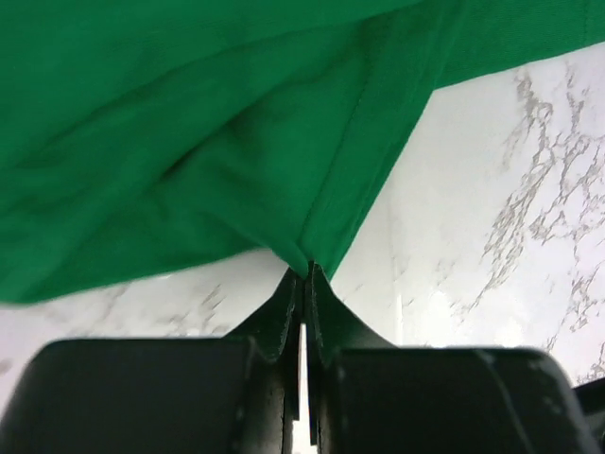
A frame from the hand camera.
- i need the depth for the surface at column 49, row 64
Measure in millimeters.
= 107
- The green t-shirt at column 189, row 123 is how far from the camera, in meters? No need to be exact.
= 0.12
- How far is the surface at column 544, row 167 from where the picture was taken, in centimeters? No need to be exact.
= 17
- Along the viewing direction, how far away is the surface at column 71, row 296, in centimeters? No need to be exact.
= 14
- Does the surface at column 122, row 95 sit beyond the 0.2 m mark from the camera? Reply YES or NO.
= NO
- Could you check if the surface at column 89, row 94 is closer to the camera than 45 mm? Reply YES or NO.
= NO
